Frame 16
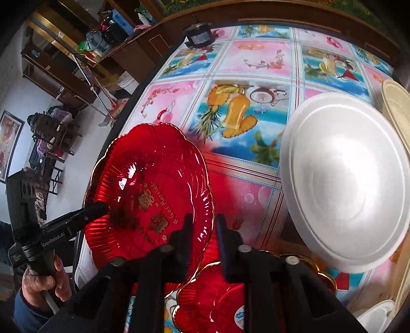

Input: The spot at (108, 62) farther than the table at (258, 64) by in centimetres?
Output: approx. 102.3 cm
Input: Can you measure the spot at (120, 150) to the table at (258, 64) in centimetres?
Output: approx. 26.0 cm
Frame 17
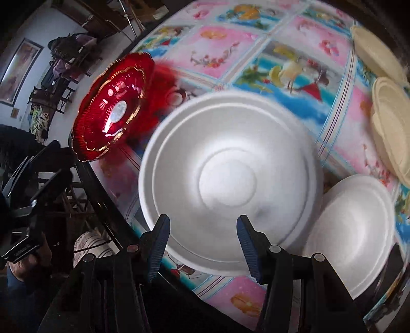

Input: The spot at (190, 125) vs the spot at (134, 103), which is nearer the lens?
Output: the spot at (190, 125)
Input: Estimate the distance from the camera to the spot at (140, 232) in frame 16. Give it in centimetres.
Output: approx. 19.4 cm
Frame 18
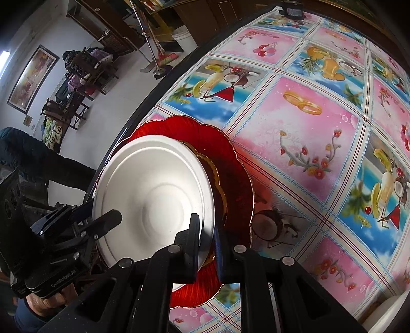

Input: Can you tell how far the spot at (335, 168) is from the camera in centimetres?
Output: approx. 12.4 cm
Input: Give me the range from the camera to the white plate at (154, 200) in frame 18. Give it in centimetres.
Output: approx. 18.5 cm
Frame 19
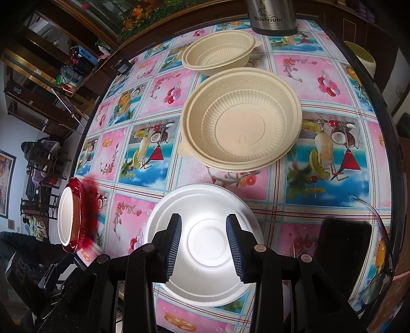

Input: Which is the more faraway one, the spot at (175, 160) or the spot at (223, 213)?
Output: the spot at (175, 160)
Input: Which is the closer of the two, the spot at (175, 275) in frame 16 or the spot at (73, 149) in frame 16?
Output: the spot at (175, 275) in frame 16
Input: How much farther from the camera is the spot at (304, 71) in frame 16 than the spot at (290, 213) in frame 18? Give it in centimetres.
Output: 3.0 cm
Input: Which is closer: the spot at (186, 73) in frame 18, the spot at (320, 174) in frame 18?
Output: the spot at (320, 174) in frame 18
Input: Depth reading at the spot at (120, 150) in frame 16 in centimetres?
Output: approx. 20.6 cm
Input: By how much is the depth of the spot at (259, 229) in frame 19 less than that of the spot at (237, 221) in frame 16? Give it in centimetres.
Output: 2.3 cm
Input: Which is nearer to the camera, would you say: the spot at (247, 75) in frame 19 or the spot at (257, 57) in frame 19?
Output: the spot at (247, 75) in frame 19
